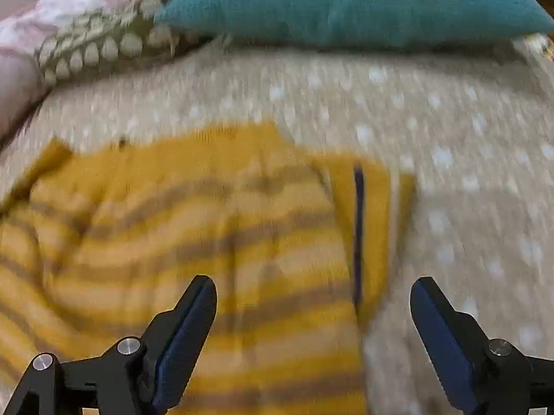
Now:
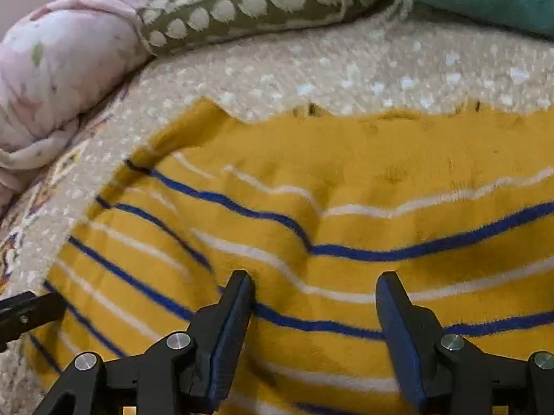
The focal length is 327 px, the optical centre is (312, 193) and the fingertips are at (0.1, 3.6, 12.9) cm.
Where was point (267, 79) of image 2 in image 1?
[112, 115]
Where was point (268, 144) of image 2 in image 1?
[94, 172]
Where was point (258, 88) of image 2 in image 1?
[105, 123]
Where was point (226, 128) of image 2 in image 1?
[70, 162]
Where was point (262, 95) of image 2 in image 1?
[107, 129]
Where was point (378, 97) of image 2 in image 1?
[171, 127]
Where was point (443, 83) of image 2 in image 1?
[217, 109]
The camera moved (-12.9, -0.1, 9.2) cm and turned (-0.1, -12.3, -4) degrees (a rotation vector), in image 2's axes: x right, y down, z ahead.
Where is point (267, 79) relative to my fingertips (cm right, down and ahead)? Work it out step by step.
Same point in image 1: (112, 115)
Lens distortion: too large to triangulate
Depth ~ 32.9 cm
Right of the camera ~ -4.8 cm
Down from the camera ~ -12.1 cm
Offset = (right, down, depth) - fingertips = (-4.8, -12.1, 32.9) - (0.1, 3.6, 12.9) = (-4.9, -15.7, 20.0) cm
Between the fingers? no
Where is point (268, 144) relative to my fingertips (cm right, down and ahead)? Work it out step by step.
Same point in image 1: (94, 172)
Lens distortion: too large to triangulate
Depth ~ 19.7 cm
Right of the camera = (x - centre x) * depth / focal length = (268 - 312) * 19.7 / 327 = -2.7 cm
Down from the camera = (y - centre y) * depth / focal length = (144 - 193) * 19.7 / 327 = -3.0 cm
Offset = (right, down, depth) - fingertips = (-2.7, -3.0, 19.7) - (0.1, 3.6, 12.9) = (-2.8, -6.6, 6.8) cm
Between the fingers? no
